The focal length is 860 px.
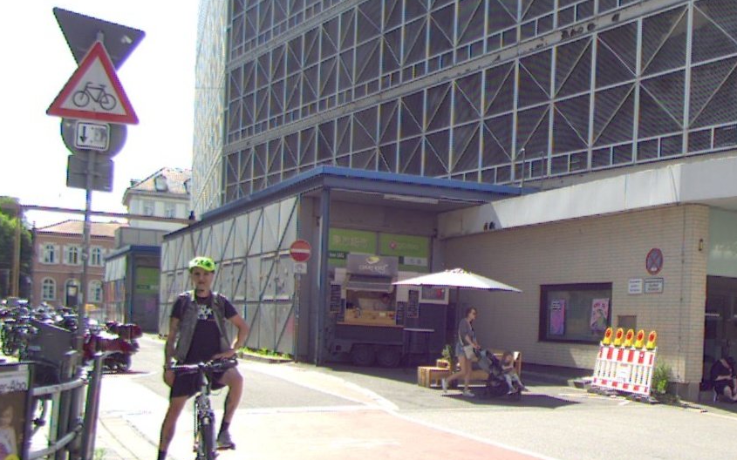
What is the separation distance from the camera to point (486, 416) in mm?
12722

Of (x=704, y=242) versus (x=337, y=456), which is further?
(x=704, y=242)

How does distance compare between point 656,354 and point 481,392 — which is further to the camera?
point 656,354

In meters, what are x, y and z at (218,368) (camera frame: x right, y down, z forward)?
(-1.31, 1.19, 7.76)

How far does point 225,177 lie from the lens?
4606 cm

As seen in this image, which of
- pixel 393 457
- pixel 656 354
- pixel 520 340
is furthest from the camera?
pixel 520 340

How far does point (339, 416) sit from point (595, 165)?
13.5m

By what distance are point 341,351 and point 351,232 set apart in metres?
3.40

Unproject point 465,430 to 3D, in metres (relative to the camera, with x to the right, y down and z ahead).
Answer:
(1.29, 2.59, 11.29)

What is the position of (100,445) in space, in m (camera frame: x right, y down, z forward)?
(-2.86, 2.24, 9.51)

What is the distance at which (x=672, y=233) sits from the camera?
57.0 ft

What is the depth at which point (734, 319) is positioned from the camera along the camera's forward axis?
2071cm

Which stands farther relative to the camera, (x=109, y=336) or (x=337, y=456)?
(x=109, y=336)

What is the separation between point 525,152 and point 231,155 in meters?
22.5

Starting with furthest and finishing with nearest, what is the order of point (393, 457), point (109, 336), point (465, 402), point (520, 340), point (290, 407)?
point (520, 340)
point (109, 336)
point (465, 402)
point (290, 407)
point (393, 457)

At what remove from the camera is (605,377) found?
18.3 meters

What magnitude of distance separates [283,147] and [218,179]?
300 inches

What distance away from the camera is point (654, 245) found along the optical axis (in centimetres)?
1785

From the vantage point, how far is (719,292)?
17.9m

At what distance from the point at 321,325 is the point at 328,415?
12.7 m

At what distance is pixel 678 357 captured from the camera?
1682cm

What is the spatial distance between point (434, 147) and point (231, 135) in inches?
710

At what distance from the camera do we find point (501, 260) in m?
23.6
